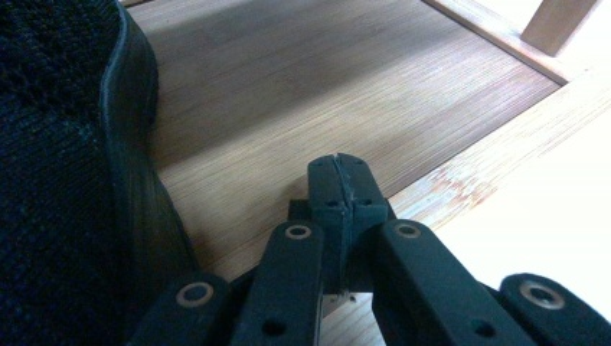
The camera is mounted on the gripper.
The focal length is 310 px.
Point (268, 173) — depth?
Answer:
I'd estimate 0.126 meters.
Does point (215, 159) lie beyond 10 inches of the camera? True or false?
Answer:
False
